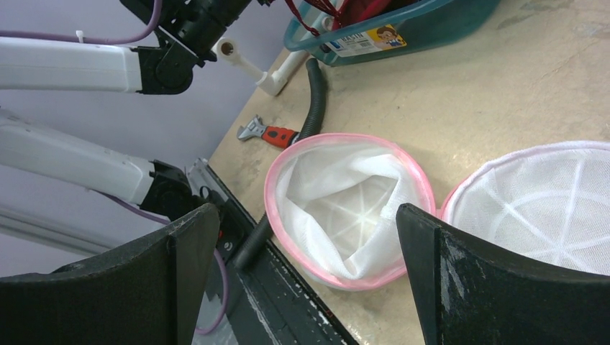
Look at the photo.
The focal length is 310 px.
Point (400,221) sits 0.148 metres from the camera.
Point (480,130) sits 0.306 metres from the camera.
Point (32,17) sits 0.564 metres from the camera.
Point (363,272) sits 0.239 metres from the camera.
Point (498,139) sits 0.289 metres from the camera.
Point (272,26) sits 0.779 metres from the camera.
